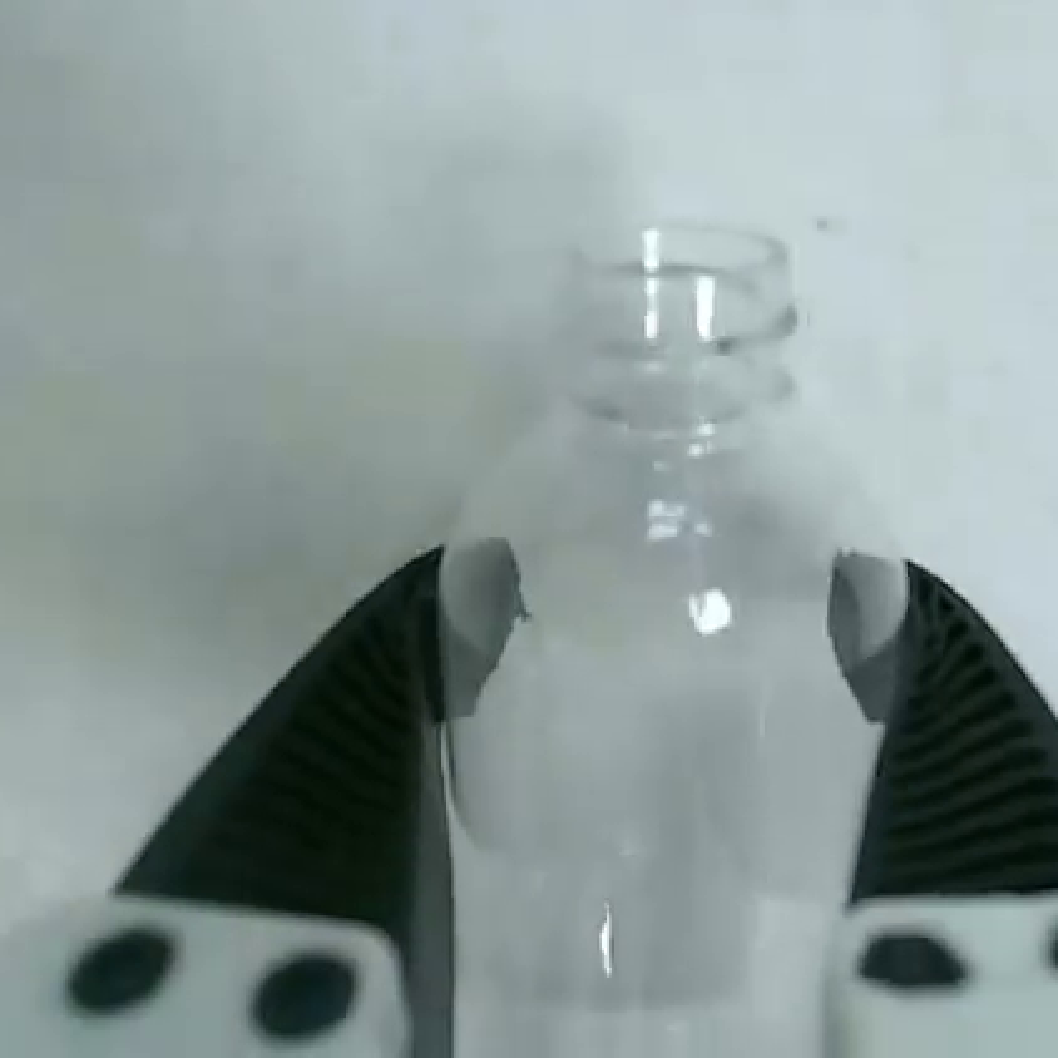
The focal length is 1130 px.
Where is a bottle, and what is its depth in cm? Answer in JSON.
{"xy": [675, 582], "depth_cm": 12.7}
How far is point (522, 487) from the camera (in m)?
0.127
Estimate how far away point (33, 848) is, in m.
0.144
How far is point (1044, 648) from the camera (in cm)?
13.7
